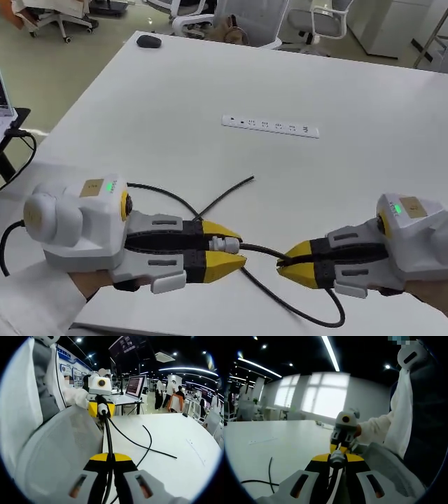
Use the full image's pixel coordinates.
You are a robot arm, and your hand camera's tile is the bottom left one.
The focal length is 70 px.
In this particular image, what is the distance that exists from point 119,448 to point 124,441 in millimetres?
64

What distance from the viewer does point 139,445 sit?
0.346 metres

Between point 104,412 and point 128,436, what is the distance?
1.032 ft

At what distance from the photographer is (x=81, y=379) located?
9.370ft

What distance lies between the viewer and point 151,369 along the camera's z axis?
3.832m

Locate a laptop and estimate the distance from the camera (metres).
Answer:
(135, 385), 0.660 metres

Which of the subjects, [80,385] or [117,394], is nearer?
[117,394]

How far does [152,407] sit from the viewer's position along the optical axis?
3338mm

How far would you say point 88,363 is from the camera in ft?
10.207

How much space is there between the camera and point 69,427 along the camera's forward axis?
9.96 inches

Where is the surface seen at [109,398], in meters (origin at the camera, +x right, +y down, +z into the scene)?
(-0.009, -0.074, 0.236)

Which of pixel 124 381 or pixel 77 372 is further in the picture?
pixel 124 381

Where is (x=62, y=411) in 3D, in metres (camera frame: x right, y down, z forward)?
(-0.190, -0.034, 0.235)

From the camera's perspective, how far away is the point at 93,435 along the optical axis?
37.0 cm

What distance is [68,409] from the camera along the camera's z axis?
26.8 cm

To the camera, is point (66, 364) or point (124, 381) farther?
point (124, 381)

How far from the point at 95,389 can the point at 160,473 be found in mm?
404

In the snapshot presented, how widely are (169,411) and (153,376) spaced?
360.1 cm
